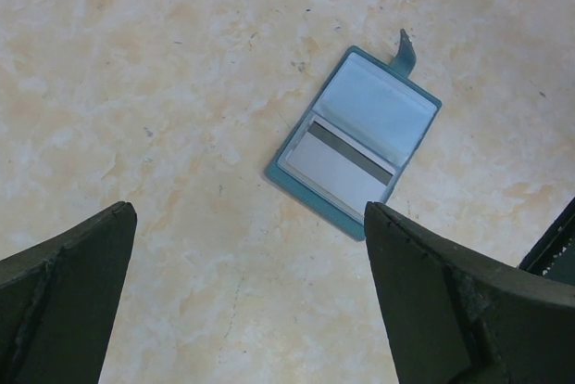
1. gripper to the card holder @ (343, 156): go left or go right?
right
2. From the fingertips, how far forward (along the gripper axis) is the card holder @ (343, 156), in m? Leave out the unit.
0.151
